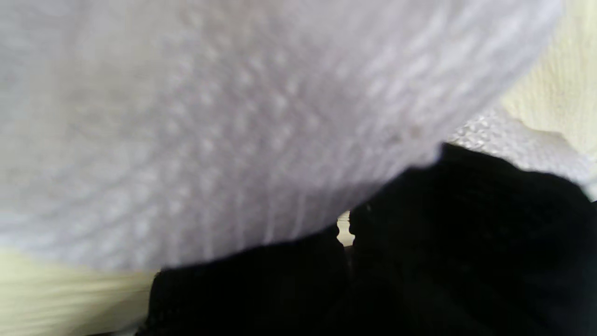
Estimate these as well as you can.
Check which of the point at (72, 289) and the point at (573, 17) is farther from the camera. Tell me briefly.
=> I'd go with the point at (72, 289).
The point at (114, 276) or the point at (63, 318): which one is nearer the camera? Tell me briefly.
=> The nearer one is the point at (114, 276).
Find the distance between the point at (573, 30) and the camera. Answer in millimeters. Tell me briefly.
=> Approximately 102 mm.
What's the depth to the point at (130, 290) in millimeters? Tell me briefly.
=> Its depth is about 169 mm.
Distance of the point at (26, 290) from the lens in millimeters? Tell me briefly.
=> It's 129 mm away.
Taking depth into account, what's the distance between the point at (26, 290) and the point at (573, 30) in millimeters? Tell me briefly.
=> roughly 282 mm
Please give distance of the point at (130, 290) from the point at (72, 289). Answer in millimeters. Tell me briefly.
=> Looks like 33 mm.
